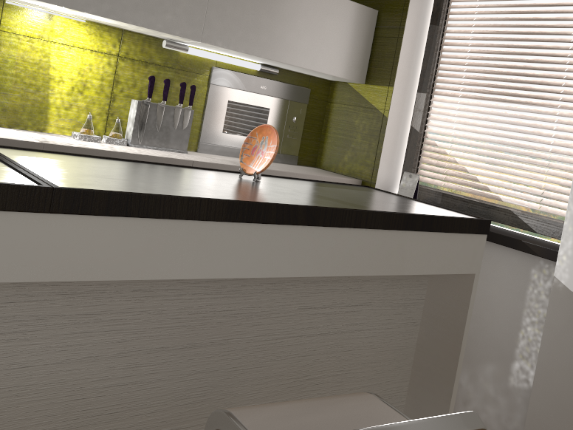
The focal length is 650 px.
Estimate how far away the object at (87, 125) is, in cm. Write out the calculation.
Opposite edges: (90, 113), (80, 133)
True size ≈ 10.1 cm
Apparent size = √((90 - 80)² + (133 - 113)²) = 22 px
Depth = focal length · true size / apparent size = 650 · 10.1 / 22 = 298.4 cm
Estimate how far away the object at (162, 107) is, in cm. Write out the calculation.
Opposite edges: (167, 78), (157, 130)
True size ≈ 25.6 cm
Apparent size = √((167 - 157)² + (130 - 78)²) = 53 px
Depth = focal length · true size / apparent size = 650 · 25.6 / 53 = 314.0 cm
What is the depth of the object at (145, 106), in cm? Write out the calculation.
Opposite edges: (152, 75), (139, 144)
True size ≈ 33.4 cm
Apparent size = √((152 - 139)² + (144 - 75)²) = 70 px
Depth = focal length · true size / apparent size = 650 · 33.4 / 70 = 310.1 cm
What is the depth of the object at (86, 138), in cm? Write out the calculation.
Opposite edges: (71, 135), (101, 139)
True size ≈ 13.9 cm
Apparent size = √((101 - 71)² + (139 - 135)²) = 30 px
Depth = focal length · true size / apparent size = 650 · 13.9 / 30 = 301.2 cm
